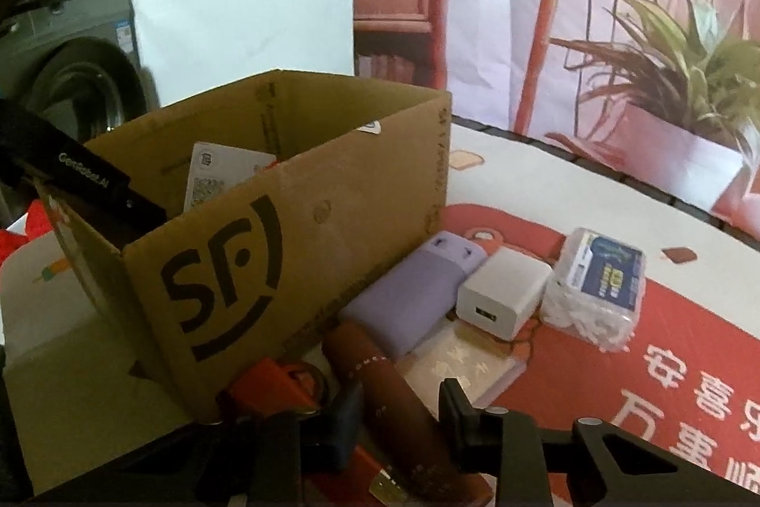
Grasp planning: width of the white charger?
a) 2.9 inches b) 0.8 inches c) 1.5 inches d) 0.4 inches
c)
Which is the more distant of the cardboard box and the white charger?
a) the white charger b) the cardboard box
a)
